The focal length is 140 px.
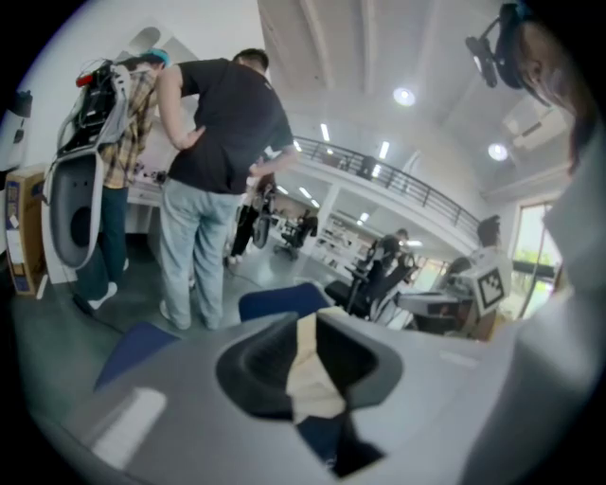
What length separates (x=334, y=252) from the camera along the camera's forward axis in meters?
4.734

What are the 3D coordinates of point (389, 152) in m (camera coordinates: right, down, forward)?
(3.058, -3.235, 4.142)

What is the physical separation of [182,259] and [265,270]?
5.174ft

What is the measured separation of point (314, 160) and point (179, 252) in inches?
177.72

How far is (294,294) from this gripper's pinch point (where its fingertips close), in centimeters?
23.6

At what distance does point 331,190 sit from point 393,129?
324.8cm

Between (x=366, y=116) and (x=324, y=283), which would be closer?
(x=324, y=283)

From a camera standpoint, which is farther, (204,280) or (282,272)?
(282,272)

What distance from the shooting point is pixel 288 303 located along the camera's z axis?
0.319 m

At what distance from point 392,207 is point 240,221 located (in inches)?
147.77

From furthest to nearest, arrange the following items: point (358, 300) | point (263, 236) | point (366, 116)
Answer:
point (366, 116) > point (263, 236) > point (358, 300)

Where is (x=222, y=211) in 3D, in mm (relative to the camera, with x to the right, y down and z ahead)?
(-377, -145, 610)

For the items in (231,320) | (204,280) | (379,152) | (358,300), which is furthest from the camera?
(379,152)

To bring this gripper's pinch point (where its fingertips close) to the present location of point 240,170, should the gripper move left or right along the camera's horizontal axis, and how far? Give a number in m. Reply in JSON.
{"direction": "left", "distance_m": 0.294}

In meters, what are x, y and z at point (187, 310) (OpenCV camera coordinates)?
(-0.724, 0.420, 0.695)

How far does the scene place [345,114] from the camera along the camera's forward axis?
385.0 centimetres

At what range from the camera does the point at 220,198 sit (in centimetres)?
56.5

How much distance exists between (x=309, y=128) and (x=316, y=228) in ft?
14.930

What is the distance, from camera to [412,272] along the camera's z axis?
1089 millimetres

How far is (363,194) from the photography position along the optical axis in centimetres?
369.0

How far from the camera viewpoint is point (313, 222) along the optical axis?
312.7cm

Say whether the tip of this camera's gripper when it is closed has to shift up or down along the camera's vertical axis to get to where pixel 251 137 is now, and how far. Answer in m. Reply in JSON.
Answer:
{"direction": "up", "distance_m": 0.518}

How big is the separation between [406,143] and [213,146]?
19.284ft

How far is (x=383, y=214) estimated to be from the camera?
4091 mm

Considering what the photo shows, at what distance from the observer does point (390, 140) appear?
3877mm

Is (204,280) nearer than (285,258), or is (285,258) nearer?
(204,280)

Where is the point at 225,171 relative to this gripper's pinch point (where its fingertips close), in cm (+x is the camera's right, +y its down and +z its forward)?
(-34.6, -36.2, 43.0)
